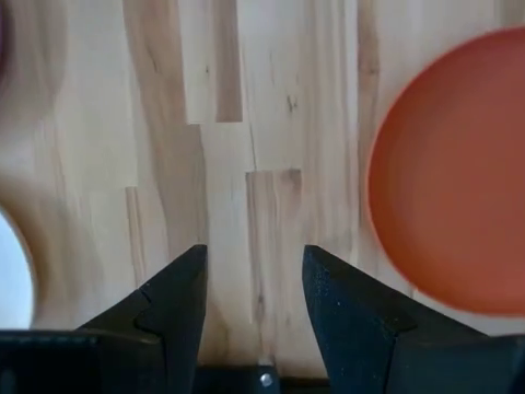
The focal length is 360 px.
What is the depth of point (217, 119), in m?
0.279
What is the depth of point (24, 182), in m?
0.300
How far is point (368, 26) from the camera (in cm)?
25.9
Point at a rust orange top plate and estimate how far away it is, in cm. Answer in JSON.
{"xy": [471, 180], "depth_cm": 26.2}
